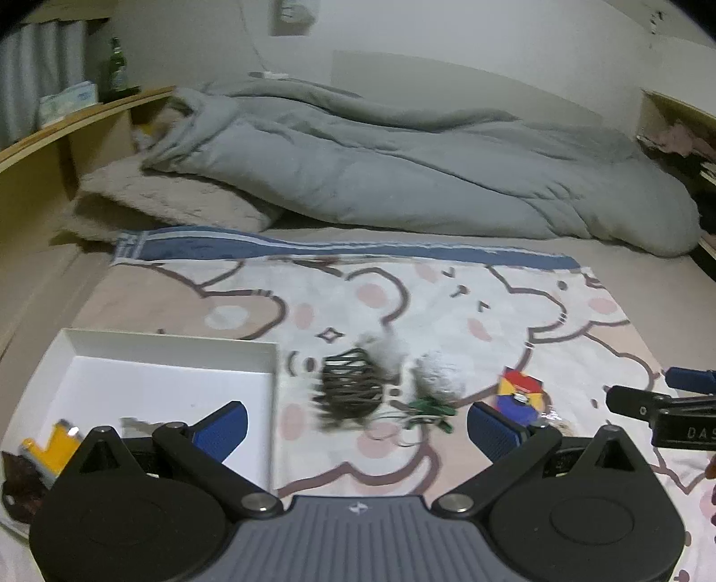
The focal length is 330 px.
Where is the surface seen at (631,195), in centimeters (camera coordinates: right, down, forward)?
(89.7, -43.2, 75.3)

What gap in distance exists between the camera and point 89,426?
285mm

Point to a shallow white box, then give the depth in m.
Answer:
(169, 345), 0.363 m

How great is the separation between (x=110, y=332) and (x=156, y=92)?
0.92 metres

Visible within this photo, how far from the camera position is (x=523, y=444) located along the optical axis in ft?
0.27

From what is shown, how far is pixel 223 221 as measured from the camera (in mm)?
579

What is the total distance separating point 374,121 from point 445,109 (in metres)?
0.26

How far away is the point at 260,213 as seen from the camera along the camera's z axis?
65.8 cm

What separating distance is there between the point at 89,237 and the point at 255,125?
441 mm

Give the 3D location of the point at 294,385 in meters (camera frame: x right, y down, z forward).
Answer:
(-0.076, 0.069, 0.395)

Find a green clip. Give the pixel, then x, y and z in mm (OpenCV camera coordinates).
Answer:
[432,410], at (83, 92, 359)

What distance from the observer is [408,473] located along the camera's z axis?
313 millimetres

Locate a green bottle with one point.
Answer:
(117, 67)

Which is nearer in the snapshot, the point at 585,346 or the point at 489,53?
the point at 585,346

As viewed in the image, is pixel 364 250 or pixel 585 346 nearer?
pixel 585 346

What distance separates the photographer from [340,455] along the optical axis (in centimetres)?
32.6

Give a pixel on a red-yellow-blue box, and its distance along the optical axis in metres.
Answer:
[519,394], 0.374 metres

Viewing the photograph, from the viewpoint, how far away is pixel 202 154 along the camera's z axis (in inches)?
20.53

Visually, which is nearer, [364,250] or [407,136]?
[364,250]

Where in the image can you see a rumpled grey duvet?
(402,166)

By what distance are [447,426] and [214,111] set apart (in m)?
0.68

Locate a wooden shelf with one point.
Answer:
(66, 126)

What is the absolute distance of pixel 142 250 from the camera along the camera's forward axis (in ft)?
1.73
